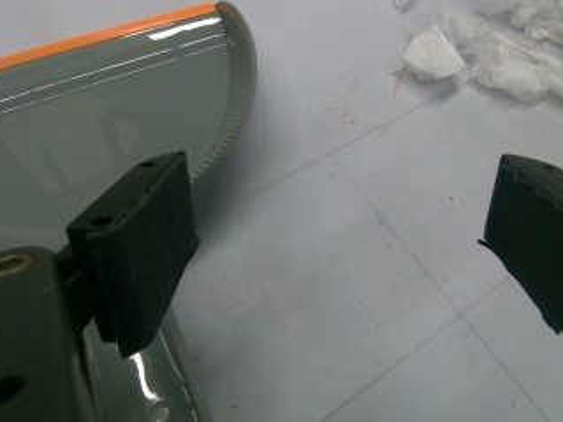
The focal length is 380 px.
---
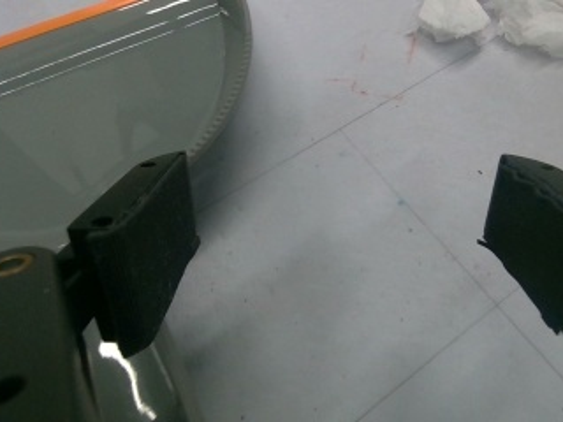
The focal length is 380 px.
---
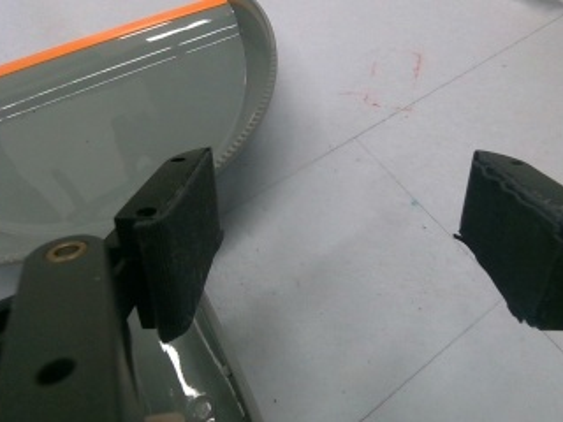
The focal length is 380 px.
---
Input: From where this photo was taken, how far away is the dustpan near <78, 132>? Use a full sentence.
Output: The image puts the dustpan near <78, 132> at a depth of 19.1 cm.
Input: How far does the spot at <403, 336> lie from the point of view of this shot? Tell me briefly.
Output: The spot at <403, 336> sits 13.3 cm from the camera.
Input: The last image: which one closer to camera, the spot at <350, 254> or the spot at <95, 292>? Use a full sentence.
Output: Of the spot at <95, 292> and the spot at <350, 254>, the one nearer the lens is the spot at <95, 292>.
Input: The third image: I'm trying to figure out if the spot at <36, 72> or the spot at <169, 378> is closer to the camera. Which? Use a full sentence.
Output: Between the spot at <36, 72> and the spot at <169, 378>, the lens is nearest to the spot at <169, 378>.
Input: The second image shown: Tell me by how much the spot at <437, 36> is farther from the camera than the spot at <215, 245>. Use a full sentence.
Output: The spot at <437, 36> is farther from the camera than the spot at <215, 245> by 2.8 cm.
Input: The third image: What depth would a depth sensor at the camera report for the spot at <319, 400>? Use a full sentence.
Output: The z-distance from the camera to the spot at <319, 400> is 12.6 cm.
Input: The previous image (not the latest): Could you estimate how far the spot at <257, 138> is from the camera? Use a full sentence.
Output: From where the picture was taken, the spot at <257, 138> is about 16.7 cm away.
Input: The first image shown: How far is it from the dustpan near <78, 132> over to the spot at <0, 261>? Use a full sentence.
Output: Going straight from the dustpan near <78, 132> to the spot at <0, 261> covers 14.2 cm.
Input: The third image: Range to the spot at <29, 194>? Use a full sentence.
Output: Along the camera's viewing axis, the spot at <29, 194> is 17.6 cm out.
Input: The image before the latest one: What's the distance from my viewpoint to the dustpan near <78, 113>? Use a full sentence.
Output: The image puts the dustpan near <78, 113> at a depth of 18.2 cm.
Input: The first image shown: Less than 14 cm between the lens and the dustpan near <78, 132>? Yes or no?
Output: No
